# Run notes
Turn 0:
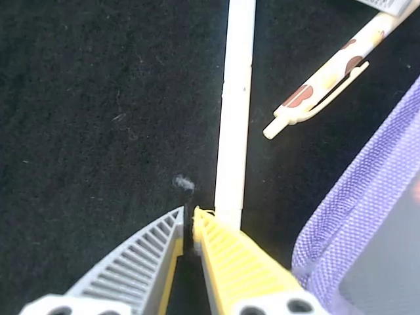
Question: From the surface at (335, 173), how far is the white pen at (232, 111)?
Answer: 2.1 in

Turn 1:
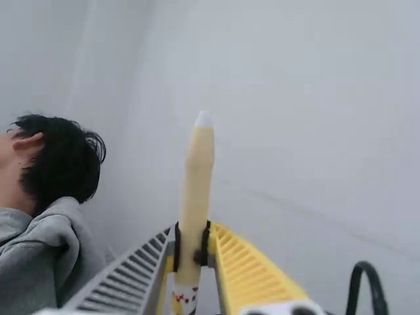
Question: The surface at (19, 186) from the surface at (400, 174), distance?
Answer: 27.8 in

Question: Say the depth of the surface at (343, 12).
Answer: 25.3 in

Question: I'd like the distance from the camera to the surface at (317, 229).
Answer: 25.8 in

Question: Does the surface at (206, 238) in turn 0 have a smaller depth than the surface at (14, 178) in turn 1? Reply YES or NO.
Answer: YES

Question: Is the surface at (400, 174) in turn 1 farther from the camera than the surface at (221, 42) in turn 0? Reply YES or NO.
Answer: YES

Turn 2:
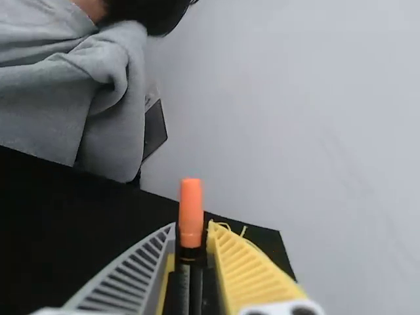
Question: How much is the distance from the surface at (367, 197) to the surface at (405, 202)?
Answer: 2.5 in

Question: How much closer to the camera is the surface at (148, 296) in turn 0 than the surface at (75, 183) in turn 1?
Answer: 21.3 in

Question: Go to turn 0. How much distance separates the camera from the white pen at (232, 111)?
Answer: 5.3 in

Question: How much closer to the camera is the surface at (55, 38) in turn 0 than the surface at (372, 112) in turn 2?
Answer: 18.3 in

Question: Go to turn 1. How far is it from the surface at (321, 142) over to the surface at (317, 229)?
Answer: 7.5 in

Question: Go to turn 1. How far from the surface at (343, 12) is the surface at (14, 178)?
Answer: 29.4 in

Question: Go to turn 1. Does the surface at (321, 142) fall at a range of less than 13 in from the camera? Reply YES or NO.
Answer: NO

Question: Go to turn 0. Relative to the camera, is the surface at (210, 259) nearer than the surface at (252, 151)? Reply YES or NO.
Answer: YES

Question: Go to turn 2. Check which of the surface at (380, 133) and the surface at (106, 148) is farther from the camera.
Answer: The surface at (380, 133)

